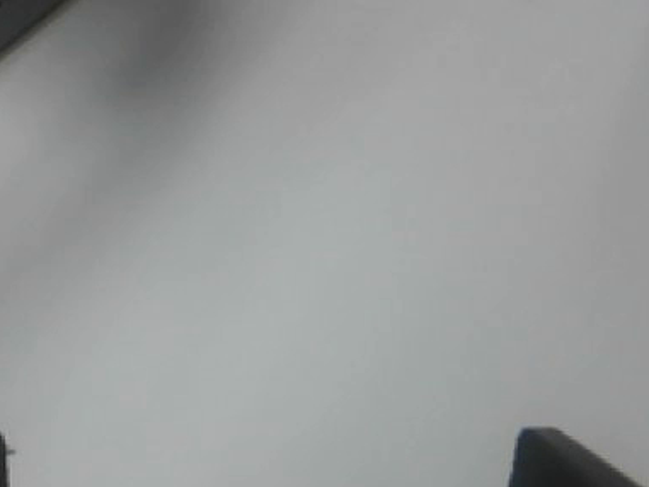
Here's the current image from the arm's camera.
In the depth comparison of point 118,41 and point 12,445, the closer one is point 12,445.
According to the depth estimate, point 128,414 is 428 millimeters from the camera.
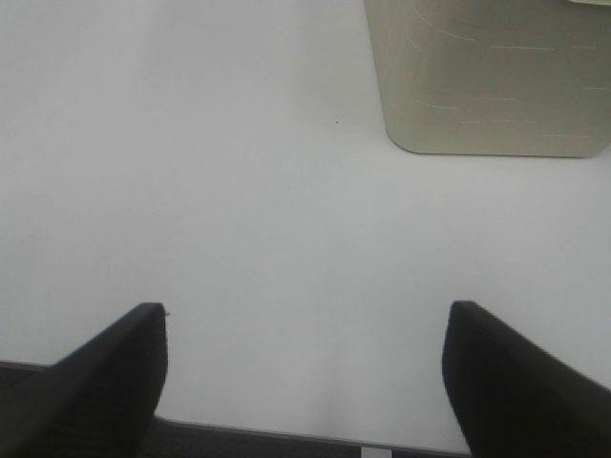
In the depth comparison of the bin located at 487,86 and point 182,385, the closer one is point 182,385.
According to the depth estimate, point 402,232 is 392 millimeters from the camera.
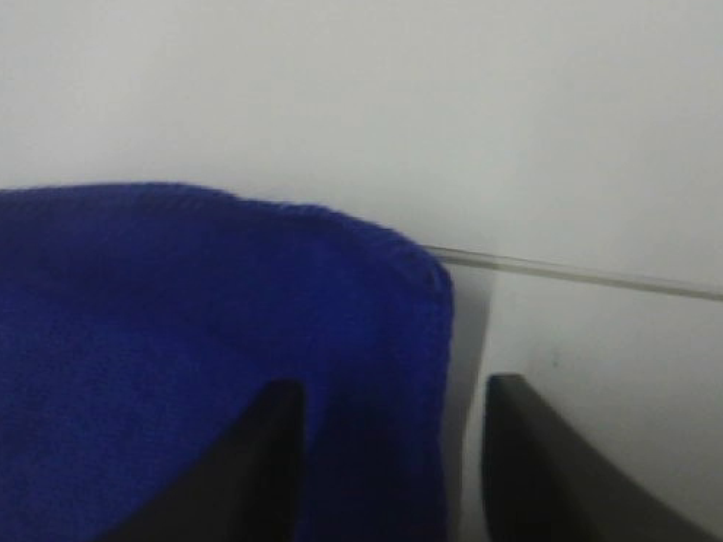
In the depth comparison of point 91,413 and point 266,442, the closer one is point 266,442.
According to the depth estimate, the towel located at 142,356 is 158 millimeters from the camera.
